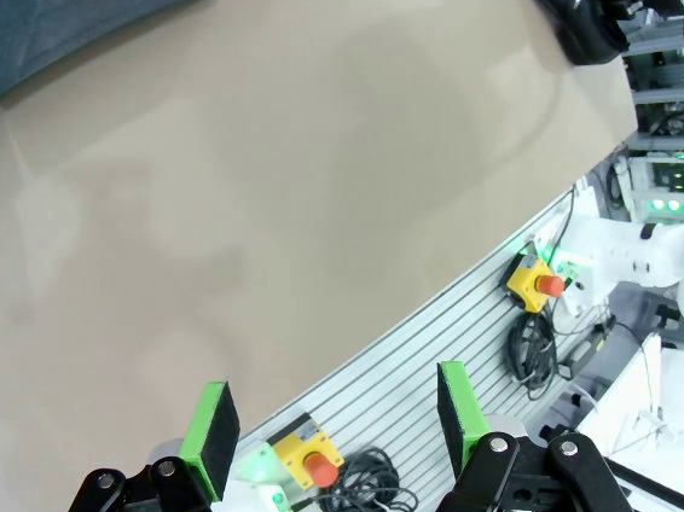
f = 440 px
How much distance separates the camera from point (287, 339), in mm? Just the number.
435
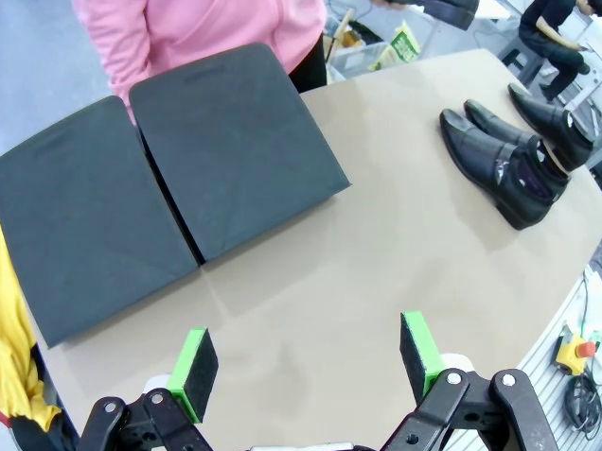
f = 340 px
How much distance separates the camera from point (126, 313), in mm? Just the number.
393
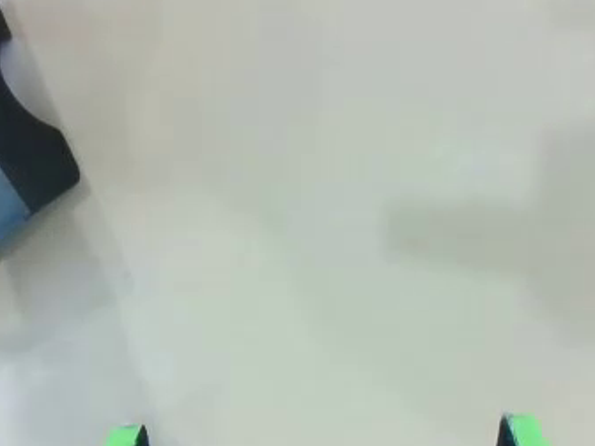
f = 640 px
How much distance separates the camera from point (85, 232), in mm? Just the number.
416
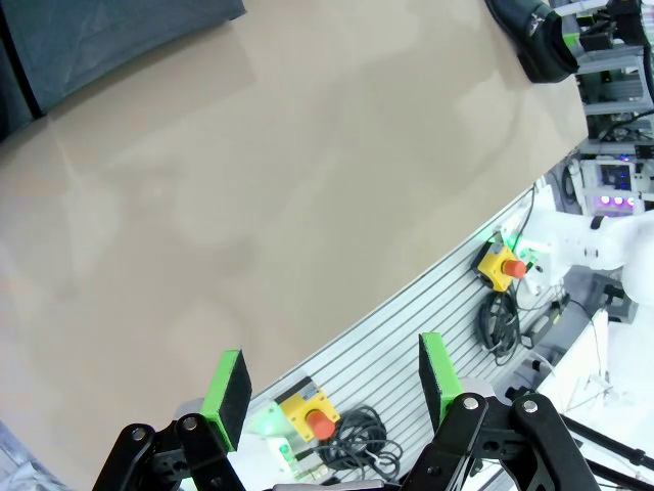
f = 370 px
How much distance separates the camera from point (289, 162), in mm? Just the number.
408
